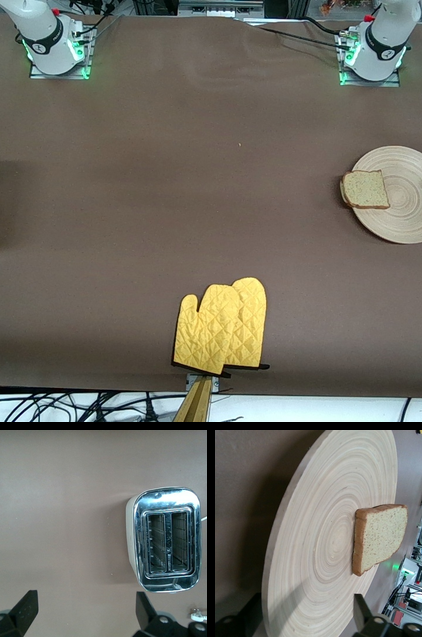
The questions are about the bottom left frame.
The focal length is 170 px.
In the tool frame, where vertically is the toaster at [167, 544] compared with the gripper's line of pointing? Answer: 9 mm up
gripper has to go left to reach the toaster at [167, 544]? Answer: nope
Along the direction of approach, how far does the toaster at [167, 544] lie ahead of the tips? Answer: 225 mm
